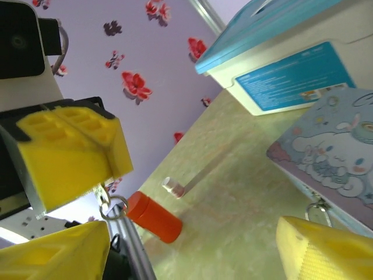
Depth of the key at 318,205 from the viewer, in cm?
Answer: 24.1 centimeters
The pale blue tin at 335,145 — depth, in cm?
Answer: 23.4 centimeters
Estimate the distance from the camera to pixel 97,94. I need it in cm.
Answer: 72.9 centimeters
Estimate the camera's range to pixel 284,124. I need it in cm.
Answer: 43.9 centimeters
in the picture how much farther away pixel 168,264 is than pixel 68,158
I need it in cm.
Answer: 30.3 centimeters
